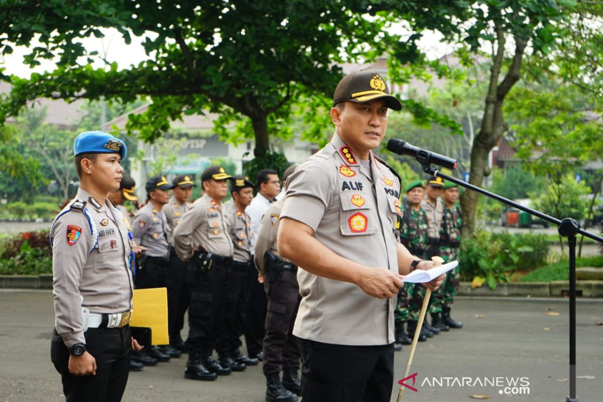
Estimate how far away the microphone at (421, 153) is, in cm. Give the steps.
Edge pixels: (387, 142), (456, 168)
Actual size across the view: about 35.5 cm
Size in pixels = sqrt((456 - 387)^2 + (168 - 142)^2) = 74 px
Focal length: about 740 px
Depth = focal length * actual size / size in pixels = 740 * 35.5 / 74 = 355.0 cm
